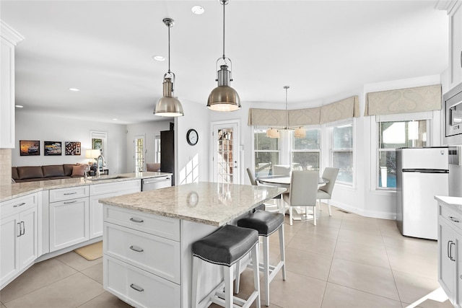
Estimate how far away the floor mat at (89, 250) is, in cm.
284.0
